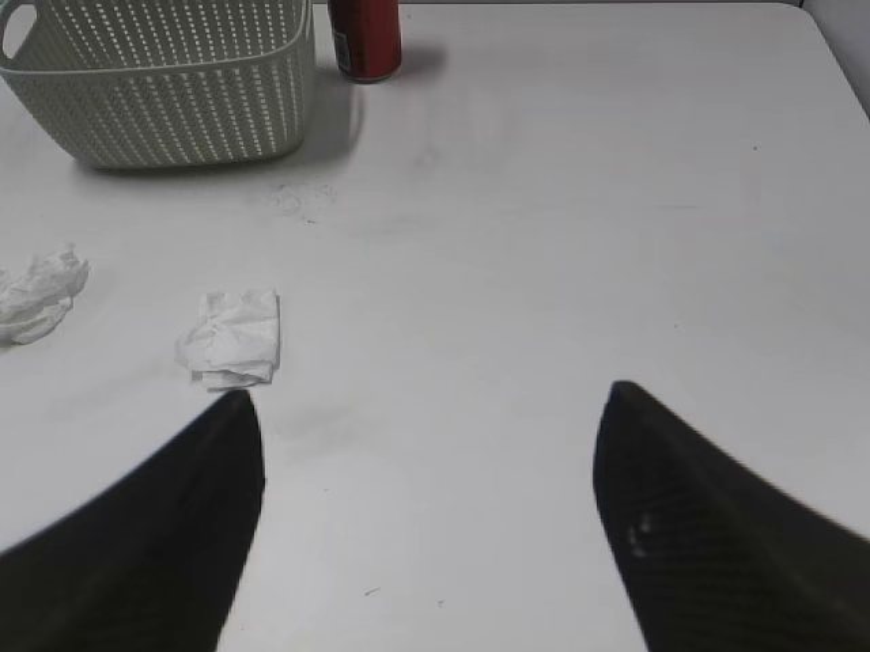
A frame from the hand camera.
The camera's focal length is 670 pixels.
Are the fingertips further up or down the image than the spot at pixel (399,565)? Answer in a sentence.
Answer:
The fingertips are further up in the image.
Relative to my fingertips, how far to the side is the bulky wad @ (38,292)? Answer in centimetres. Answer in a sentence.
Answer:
The lateral move that lines the hand up with the bulky wad @ (38,292) is 23.0 centimetres left.
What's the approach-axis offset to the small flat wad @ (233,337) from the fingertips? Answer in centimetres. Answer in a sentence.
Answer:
Measured along the approach axis, the fingertips are short of the small flat wad @ (233,337) by 24.4 centimetres.
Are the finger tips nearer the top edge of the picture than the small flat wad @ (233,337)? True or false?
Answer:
False.
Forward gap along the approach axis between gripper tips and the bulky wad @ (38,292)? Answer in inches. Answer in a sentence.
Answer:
Projected onto the approach axis, the distance from the fingertips to the bulky wad @ (38,292) comes to 10.9 inches.
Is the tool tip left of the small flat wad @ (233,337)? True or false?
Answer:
False.
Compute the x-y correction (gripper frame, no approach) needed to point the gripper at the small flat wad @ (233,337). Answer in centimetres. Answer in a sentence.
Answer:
To center the small flat wad @ (233,337) on the tool axis, the gripper moves 11.0 centimetres left and 10.4 centimetres down.
